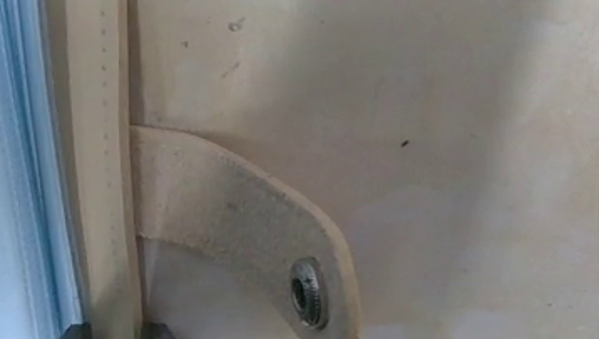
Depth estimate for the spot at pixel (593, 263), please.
11.8cm

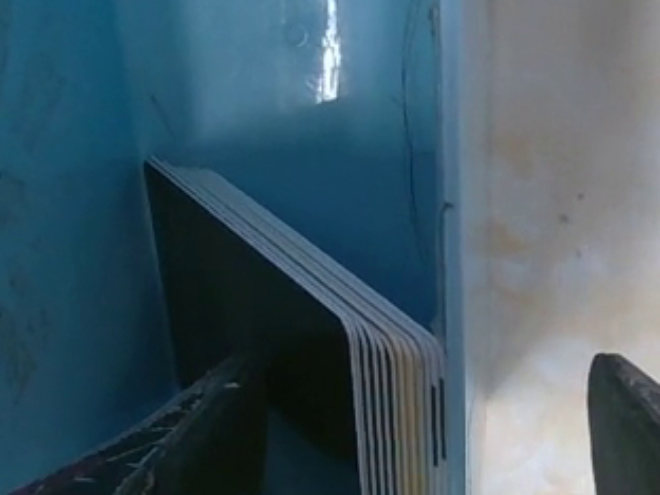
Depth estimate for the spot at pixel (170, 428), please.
10.9cm

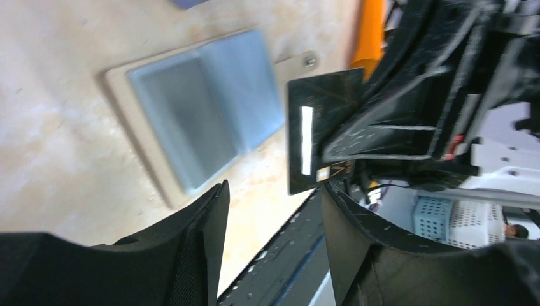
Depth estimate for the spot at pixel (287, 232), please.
31.5cm

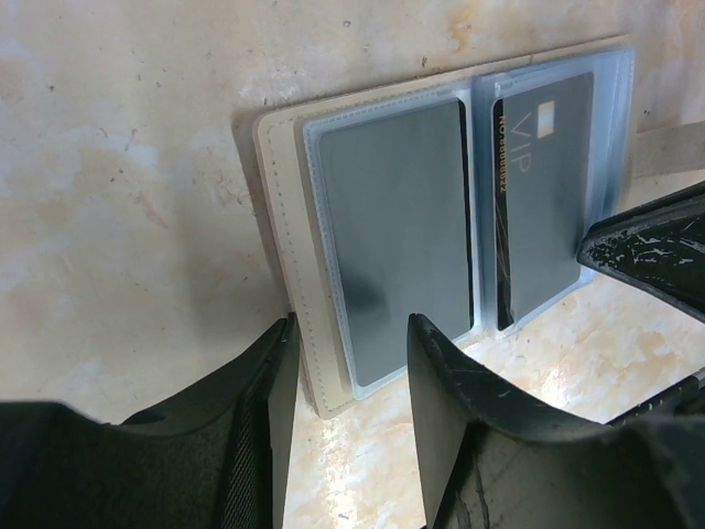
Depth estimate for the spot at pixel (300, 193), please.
13.5cm

